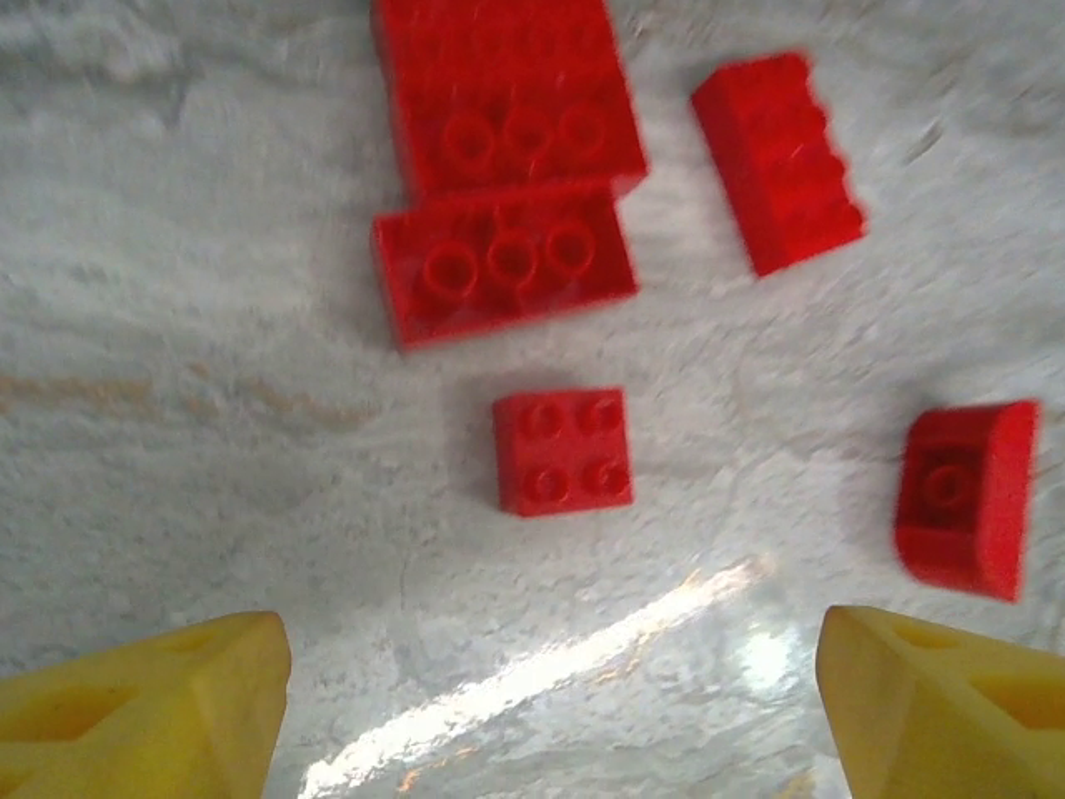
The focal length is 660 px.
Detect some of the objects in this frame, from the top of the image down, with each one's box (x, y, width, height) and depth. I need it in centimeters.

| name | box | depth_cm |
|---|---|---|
| red toy brick | [376, 0, 271, 201] | 17.1 |
| red toy brick | [692, 52, 173, 224] | 19.4 |
| red toy brick | [374, 186, 263, 162] | 16.2 |
| red toy brick | [493, 388, 141, 130] | 16.8 |
| red toy brick | [895, 401, 145, 202] | 19.5 |

